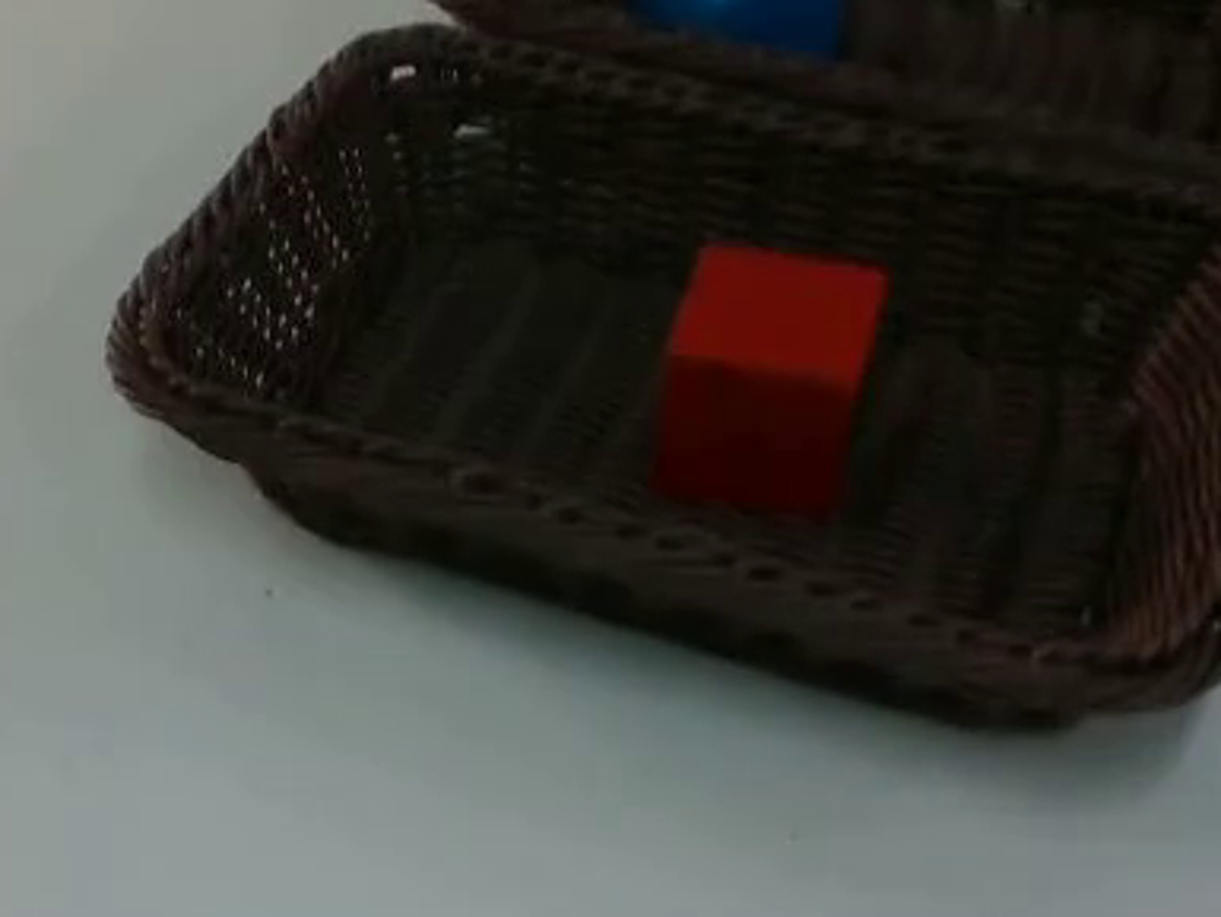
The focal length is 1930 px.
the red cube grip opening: 48 mm
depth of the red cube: 495 mm
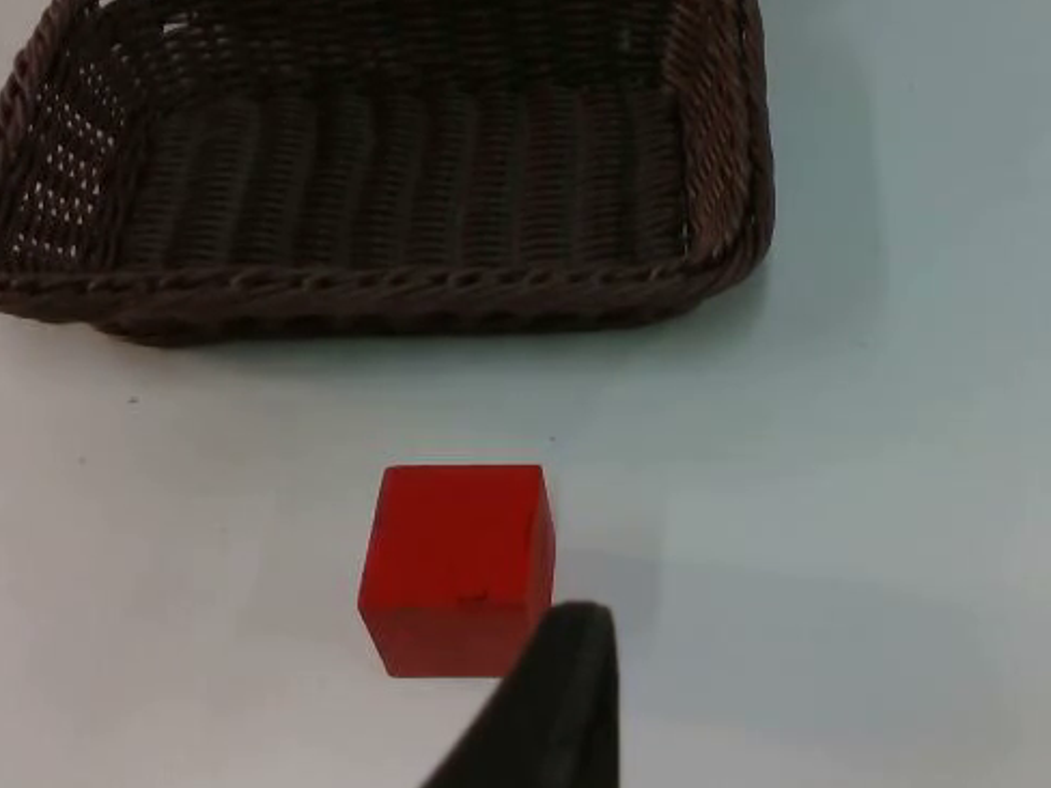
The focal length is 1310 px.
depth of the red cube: 387 mm
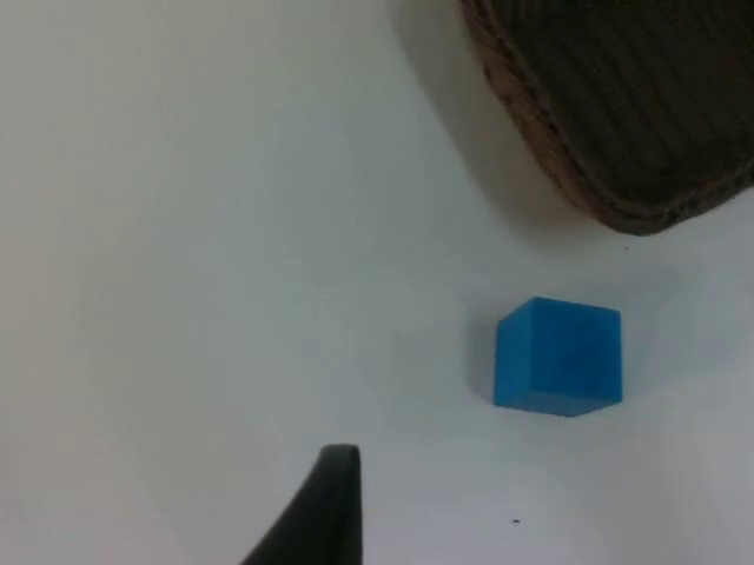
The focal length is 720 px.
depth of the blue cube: 359 mm
